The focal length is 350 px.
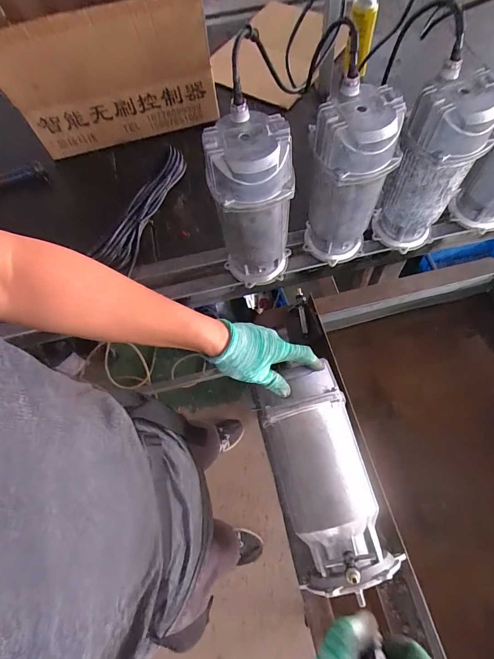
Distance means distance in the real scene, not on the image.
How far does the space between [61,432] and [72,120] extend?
91.7 cm

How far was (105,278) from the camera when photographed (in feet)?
1.286

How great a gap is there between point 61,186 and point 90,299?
78.7 cm

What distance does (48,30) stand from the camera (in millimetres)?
765

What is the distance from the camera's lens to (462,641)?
21.65 inches

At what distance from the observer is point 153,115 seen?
0.932 meters

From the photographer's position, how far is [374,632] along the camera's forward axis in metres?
0.289

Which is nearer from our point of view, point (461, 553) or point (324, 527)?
point (324, 527)

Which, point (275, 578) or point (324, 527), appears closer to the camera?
point (324, 527)

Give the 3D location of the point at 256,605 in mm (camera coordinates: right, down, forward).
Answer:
(38, 951, 1164)

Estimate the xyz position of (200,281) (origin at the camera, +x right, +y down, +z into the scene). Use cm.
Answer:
(-9.4, -10.1, 74.9)

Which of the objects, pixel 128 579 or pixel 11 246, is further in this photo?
pixel 11 246

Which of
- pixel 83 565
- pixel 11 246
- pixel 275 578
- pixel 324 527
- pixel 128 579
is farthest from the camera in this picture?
pixel 275 578

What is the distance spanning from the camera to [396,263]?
79.8cm

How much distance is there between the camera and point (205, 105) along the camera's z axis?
94.1 cm

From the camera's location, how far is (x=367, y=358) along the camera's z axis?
79.2 cm

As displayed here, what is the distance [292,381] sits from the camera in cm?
49.6

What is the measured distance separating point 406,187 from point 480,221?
0.256 metres

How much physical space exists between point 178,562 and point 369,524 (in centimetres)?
23.9

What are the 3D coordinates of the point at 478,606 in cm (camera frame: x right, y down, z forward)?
(41.7, 49.7, 57.8)

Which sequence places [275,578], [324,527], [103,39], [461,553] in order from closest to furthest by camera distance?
1. [324,527]
2. [461,553]
3. [103,39]
4. [275,578]

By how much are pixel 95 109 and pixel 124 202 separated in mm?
216

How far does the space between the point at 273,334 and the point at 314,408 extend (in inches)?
4.64
